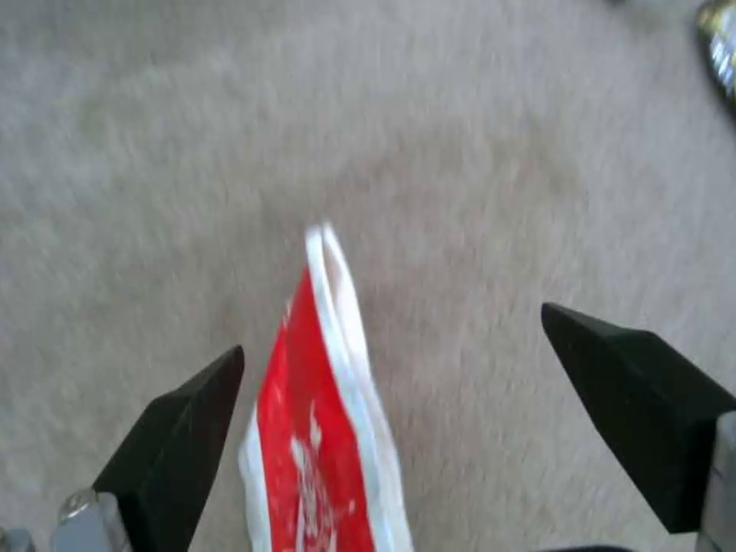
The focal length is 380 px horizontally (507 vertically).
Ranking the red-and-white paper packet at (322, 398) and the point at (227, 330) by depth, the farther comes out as the point at (227, 330).
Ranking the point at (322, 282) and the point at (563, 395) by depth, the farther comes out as the point at (563, 395).
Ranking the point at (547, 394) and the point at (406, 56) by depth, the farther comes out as the point at (406, 56).
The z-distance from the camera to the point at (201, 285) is 8.6 inches.
